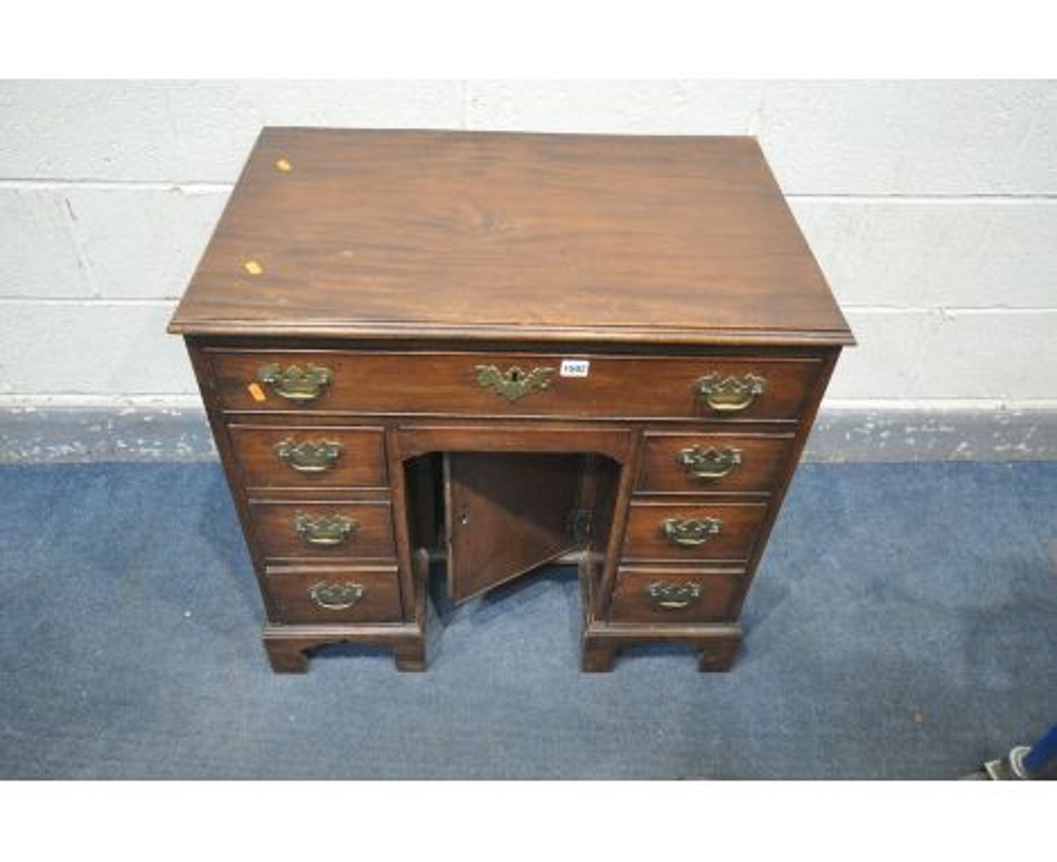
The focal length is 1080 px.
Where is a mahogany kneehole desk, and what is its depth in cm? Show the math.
Position in the image: (509, 380)
Edges: (197, 373), (827, 380)
Size in the image = sqrt((827 - 197)^2 + (380 - 373)^2) = 630 px
Real size ≈ 81.4 cm
Depth = focal length * real size / size in the image = 1080 * 81.4 / 630 = 139.5 cm
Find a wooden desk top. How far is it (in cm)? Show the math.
Position in the image: (509, 244)
Edges: (217, 238), (814, 258)
Size in the image = sqrt((814 - 217)^2 + (258 - 238)^2) = 597 px
Real size ≈ 75.6 cm
Depth = focal length * real size / size in the image = 1080 * 75.6 / 597 = 136.8 cm
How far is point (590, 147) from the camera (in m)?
1.577
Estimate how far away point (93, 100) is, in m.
1.657
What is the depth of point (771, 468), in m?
1.442
